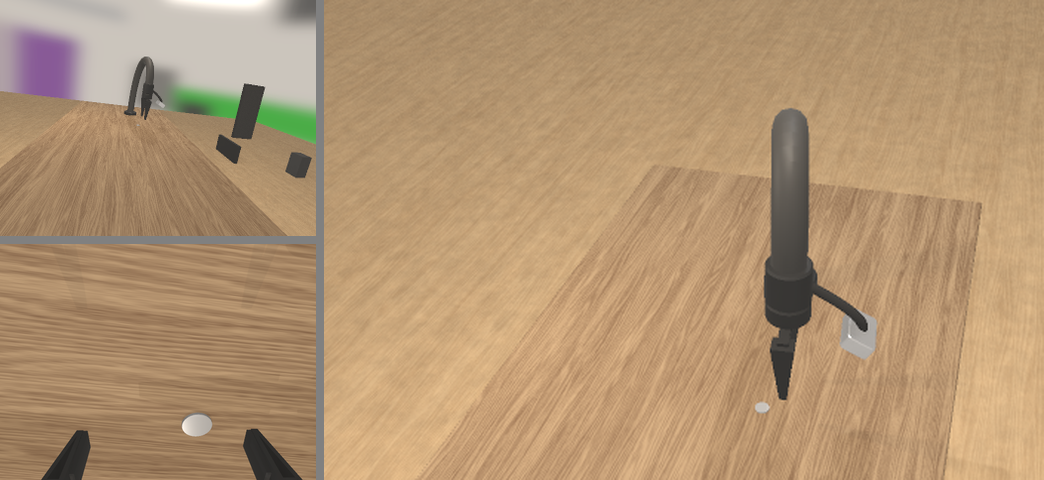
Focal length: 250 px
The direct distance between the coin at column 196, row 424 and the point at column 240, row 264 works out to 10.2 cm.
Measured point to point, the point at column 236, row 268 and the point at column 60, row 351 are 10.2 cm apart.
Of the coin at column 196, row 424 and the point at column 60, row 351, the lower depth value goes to the point at column 60, row 351.
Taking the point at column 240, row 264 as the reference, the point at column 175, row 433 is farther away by 5.7 cm.
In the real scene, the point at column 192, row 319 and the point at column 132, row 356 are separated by 4.0 cm, point to point.
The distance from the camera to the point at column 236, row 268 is 11.6 cm.
